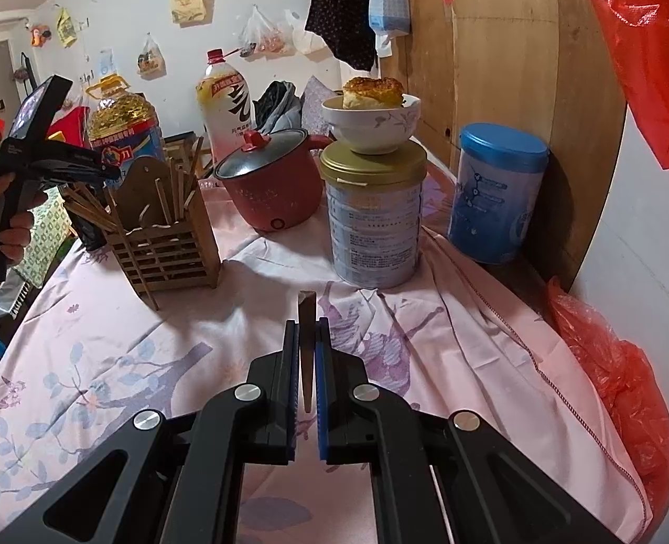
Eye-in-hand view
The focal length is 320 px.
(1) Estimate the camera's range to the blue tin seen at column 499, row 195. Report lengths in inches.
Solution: 14.6 in or so.
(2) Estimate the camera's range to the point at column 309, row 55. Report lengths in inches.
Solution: 82.0 in or so.
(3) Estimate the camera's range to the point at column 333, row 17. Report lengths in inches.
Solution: 37.7 in or so.
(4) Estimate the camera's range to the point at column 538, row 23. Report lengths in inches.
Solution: 10.8 in or so.
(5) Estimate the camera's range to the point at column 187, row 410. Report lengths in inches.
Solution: 12.2 in or so.
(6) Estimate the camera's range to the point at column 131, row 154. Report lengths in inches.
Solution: 21.1 in or so.
